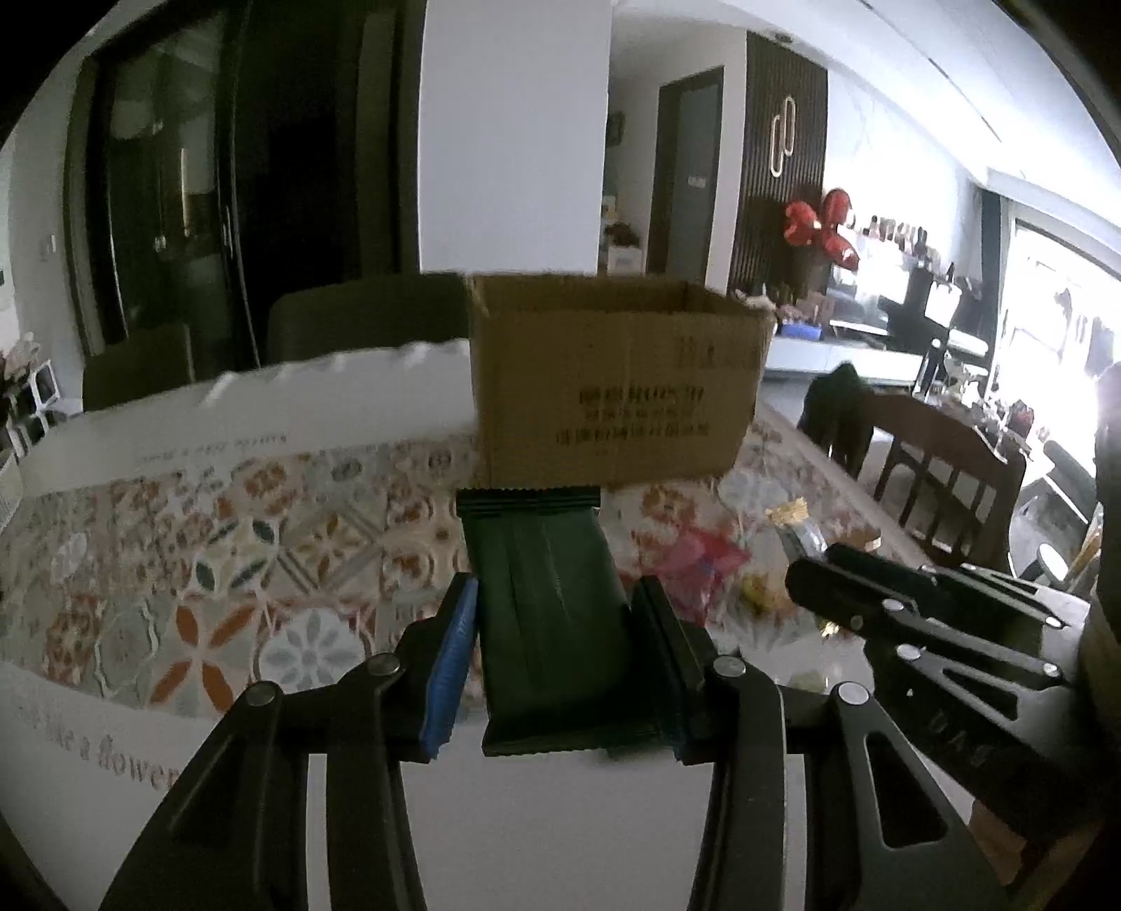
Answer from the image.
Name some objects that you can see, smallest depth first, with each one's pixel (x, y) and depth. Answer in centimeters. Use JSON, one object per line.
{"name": "brown cardboard box", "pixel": [578, 380], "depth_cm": 29.3}
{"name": "dark wooden chair", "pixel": [387, 310], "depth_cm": 63.7}
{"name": "red balloon", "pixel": [839, 250], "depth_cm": 186.3}
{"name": "red balloon", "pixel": [836, 207], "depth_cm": 190.4}
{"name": "red balloon", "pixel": [802, 228], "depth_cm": 194.8}
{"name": "brown cardboard box", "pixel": [818, 309], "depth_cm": 214.9}

